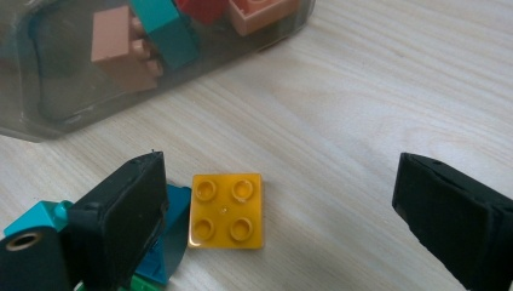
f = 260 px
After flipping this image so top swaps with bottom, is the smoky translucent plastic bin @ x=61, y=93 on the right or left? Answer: left
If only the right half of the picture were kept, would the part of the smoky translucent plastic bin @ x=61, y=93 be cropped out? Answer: yes
